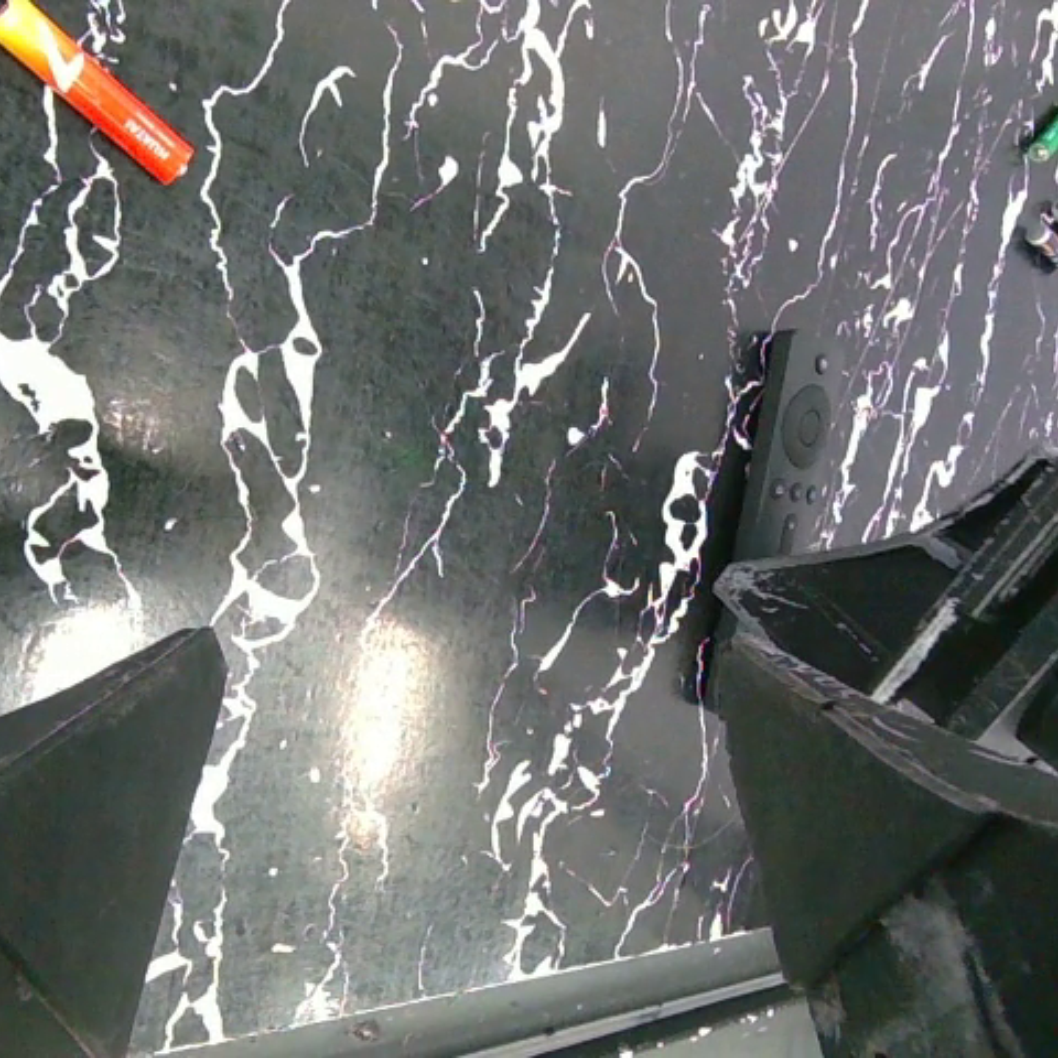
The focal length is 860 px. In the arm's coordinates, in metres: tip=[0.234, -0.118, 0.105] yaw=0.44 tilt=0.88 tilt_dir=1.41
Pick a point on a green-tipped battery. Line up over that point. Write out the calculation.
Green-tipped battery: pixel (1041, 148)
Where the gripper would land: (259, 553)
Error right in the picture ≈ 0.389 m
Error up in the picture ≈ 0.160 m
Picture right, in the arm's axes = (cos(yaw), sin(yaw)) = (cos(0.44), sin(0.44)) = (0.905, 0.426)
Picture up, in the arm's axes = (-sin(yaw), cos(yaw)) = (-0.426, 0.905)
Move = error right × picture right + error up × picture up = 0.389 × (0.905, 0.426) + 0.160 × (-0.426, 0.905) = (0.284, 0.311) m
New position = tip + move = (0.234, -0.118) + (0.284, 0.311) = (0.518, 0.193) m
Distance to move = √(0.284² + 0.311²) = 0.421 m
Lined up before the move (within 0.02 m)? 0.421 ≥ 0.02, so no
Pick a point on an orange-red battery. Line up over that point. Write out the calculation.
Orange-red battery: pixel (131, 131)
Where the gripper would land: (259, 553)
Error right in the picture ≈ -0.031 m
Error up in the picture ≈ 0.099 m
Picture right, in the arm's axes = (cos(yaw), sin(yaw)) = (cos(0.44), sin(0.44)) = (0.905, 0.426)
Picture up, in the arm's axes = (-sin(yaw), cos(yaw)) = (-0.426, 0.905)
Move = error right × picture right + error up × picture up = -0.031 × (0.905, 0.426) + 0.099 × (-0.426, 0.905) = (-0.070, 0.076) m
New position = tip + move = (0.234, -0.118) + (-0.070, 0.076) = (0.164, -0.042) m
Distance to move = √((-0.070)² + 0.076²) = 0.103 m
Lined up before the move (within 0.02 m)? 0.103 ≥ 0.02, so no
